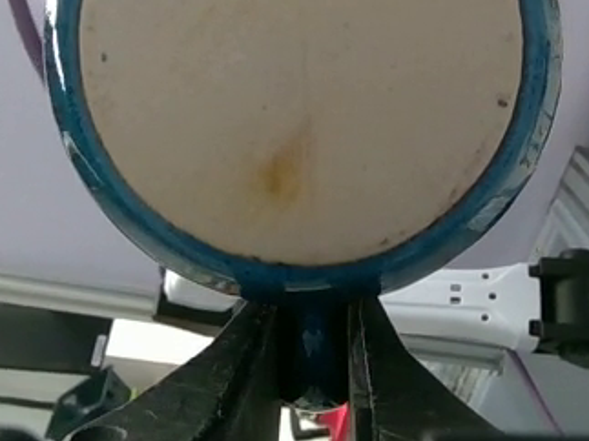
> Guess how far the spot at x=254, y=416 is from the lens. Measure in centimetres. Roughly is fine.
It's about 9 centimetres away.
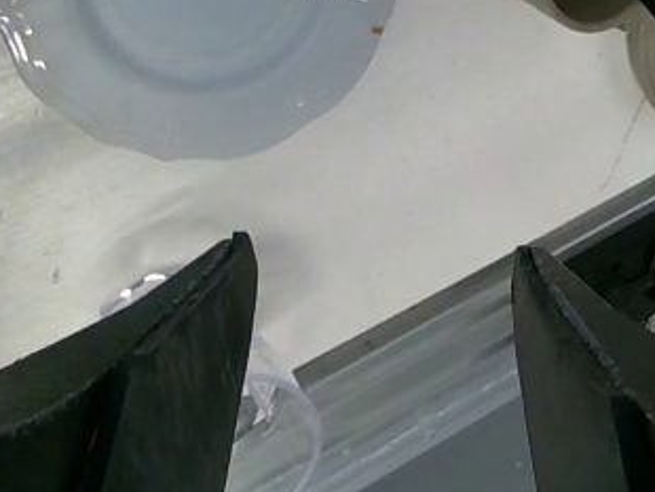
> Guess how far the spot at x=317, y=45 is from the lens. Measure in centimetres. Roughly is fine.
It's about 33 centimetres away.
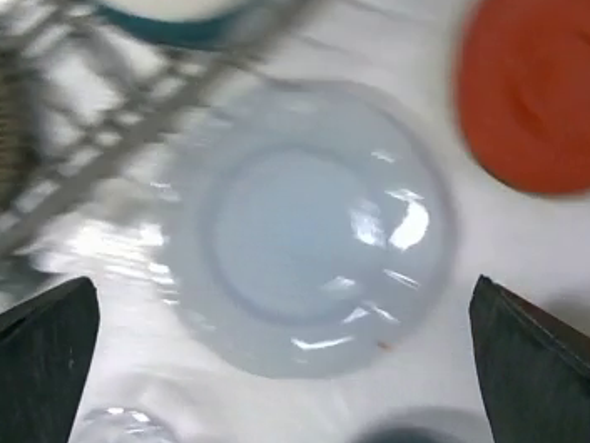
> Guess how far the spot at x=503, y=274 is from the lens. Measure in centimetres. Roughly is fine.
It's about 35 centimetres away.
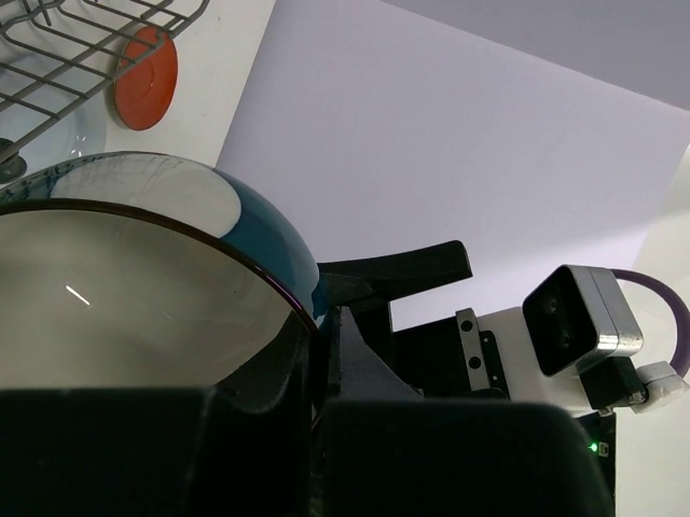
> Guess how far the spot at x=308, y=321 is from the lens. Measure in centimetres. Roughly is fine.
It's about 11 centimetres away.
